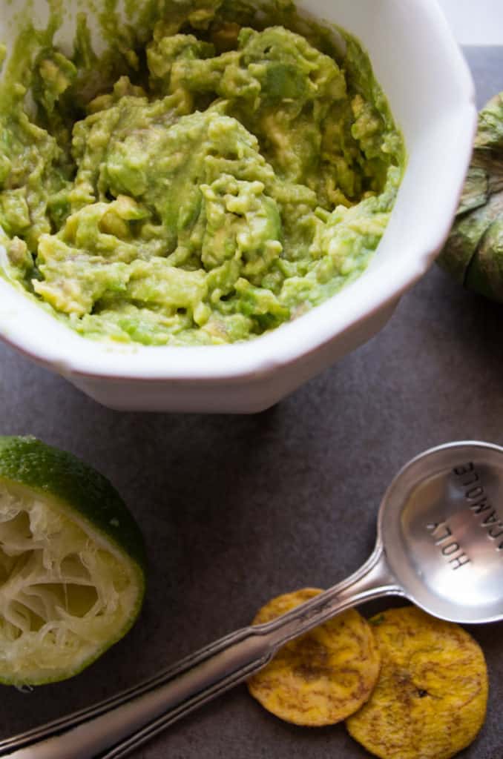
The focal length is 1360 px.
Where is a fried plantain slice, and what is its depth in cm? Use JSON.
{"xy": [317, 667], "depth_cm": 29.6}
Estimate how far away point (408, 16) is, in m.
0.262
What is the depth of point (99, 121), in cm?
28.2
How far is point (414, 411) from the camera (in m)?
0.315
